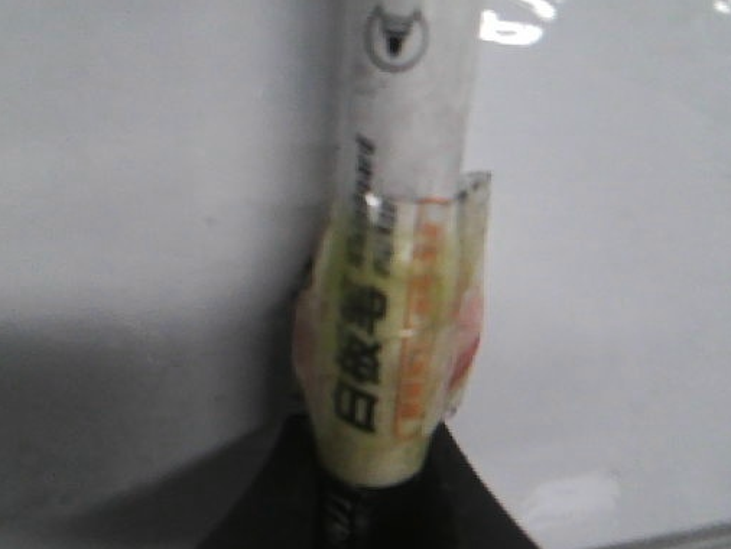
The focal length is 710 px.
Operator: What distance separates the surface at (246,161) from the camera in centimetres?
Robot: Maybe 10.6 cm.
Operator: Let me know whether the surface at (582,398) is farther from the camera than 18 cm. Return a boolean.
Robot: false
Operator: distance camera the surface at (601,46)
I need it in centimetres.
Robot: It's roughly 10.8 cm from the lens.
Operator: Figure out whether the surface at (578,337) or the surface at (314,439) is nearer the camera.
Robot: Should be the surface at (314,439).
